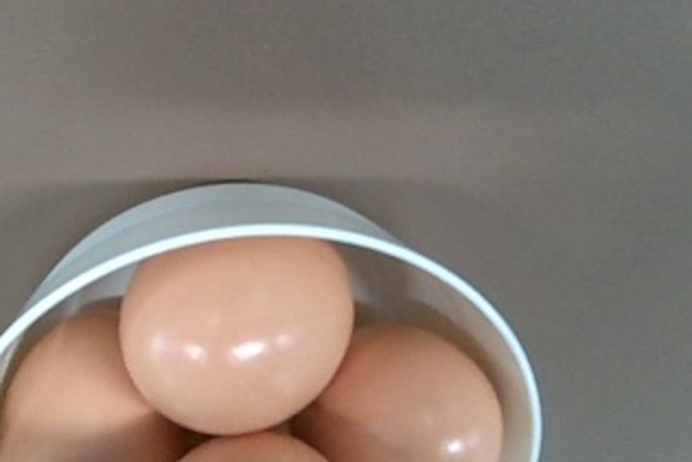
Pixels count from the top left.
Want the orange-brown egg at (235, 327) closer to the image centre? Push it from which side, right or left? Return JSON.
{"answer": "left"}
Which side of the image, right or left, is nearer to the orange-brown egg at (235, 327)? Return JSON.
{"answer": "left"}
